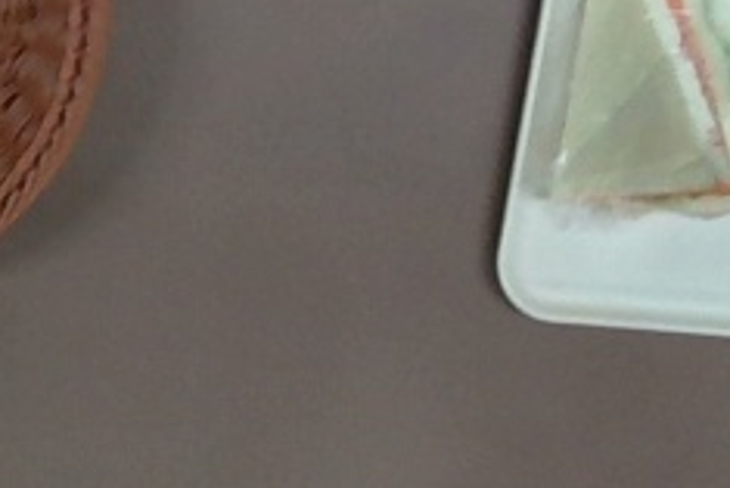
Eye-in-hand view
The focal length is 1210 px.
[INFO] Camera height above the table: 57.2 cm
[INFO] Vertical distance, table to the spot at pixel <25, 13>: 1.7 cm
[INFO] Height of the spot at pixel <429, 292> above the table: 0.0 cm
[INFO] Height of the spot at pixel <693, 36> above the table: 2.5 cm
